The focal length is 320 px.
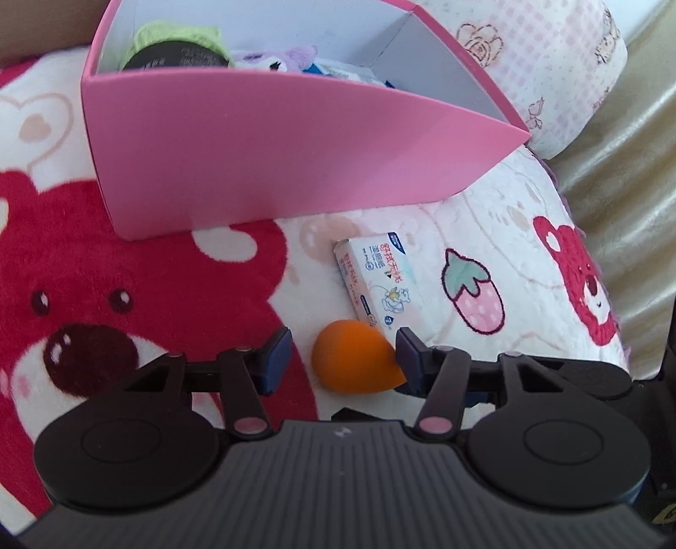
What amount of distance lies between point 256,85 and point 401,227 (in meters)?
0.176

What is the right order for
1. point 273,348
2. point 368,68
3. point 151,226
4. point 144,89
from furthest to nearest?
point 368,68
point 151,226
point 273,348
point 144,89

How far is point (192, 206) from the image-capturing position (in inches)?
5.78

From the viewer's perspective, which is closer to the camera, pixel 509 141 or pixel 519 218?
pixel 509 141

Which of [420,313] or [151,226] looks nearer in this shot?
[151,226]

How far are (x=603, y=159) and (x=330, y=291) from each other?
0.864 metres

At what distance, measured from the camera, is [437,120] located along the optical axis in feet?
0.501

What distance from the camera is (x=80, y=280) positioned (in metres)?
0.124

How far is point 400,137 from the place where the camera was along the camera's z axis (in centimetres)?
15.8

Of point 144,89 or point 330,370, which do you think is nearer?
point 144,89

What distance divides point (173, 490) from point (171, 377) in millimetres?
45

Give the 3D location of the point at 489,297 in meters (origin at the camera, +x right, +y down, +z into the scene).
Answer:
(0.132, 0.033, 0.258)

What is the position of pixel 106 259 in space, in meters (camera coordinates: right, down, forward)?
(-0.126, 0.000, 0.136)

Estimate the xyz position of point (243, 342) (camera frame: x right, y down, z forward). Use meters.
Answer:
(-0.051, 0.044, 0.156)

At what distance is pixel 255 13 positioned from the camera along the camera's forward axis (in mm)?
219

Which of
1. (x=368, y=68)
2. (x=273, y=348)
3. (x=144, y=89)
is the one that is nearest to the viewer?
(x=144, y=89)

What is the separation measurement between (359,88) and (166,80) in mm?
73

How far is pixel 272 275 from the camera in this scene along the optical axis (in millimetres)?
182

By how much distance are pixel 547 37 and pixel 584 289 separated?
39.9 centimetres

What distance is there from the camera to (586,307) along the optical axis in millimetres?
340

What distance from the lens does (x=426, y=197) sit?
0.261m

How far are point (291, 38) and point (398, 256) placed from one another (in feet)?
0.820

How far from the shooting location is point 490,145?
203 mm
